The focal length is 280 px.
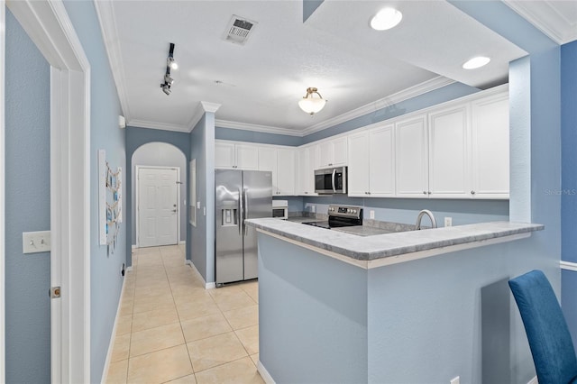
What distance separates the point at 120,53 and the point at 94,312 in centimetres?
213

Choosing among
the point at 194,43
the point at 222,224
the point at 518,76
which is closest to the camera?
the point at 518,76

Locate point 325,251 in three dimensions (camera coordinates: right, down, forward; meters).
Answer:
(0.18, 0.28, 1.34)

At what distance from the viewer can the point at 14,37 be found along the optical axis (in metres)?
1.40

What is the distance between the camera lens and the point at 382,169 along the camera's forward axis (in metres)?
3.48

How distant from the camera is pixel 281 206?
5027 mm

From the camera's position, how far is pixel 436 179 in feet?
9.37

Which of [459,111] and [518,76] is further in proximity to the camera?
[459,111]

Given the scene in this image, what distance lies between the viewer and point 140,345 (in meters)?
2.61

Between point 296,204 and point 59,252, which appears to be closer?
point 59,252

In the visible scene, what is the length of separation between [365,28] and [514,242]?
159cm

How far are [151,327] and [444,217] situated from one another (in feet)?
11.0

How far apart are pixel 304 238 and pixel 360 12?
47.6 inches

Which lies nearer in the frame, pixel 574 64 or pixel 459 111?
pixel 574 64

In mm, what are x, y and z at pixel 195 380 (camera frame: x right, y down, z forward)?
(-704, 1426, 2127)

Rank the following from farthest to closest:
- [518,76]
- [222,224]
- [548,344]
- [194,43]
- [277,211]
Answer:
1. [277,211]
2. [222,224]
3. [194,43]
4. [518,76]
5. [548,344]

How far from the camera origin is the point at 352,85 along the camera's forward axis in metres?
3.26

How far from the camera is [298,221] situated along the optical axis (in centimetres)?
492

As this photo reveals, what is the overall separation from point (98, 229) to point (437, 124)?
305 cm

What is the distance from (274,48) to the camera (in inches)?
94.8

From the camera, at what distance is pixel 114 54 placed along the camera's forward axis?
2.49 m

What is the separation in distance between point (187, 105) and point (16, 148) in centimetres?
283

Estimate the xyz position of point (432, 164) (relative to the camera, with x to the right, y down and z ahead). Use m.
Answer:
(1.48, -0.28, 2.89)
